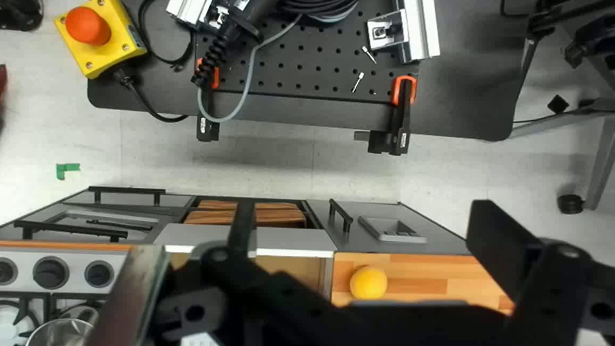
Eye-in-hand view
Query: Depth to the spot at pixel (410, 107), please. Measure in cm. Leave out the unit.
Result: 59.8
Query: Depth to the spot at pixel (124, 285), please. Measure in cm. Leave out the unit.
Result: 9.9
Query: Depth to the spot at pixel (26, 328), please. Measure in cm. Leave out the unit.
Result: 66.5
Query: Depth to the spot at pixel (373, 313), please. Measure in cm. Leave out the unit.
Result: 9.2
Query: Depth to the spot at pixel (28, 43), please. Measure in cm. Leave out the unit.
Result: 116.8
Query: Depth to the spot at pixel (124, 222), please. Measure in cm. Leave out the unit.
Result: 94.8
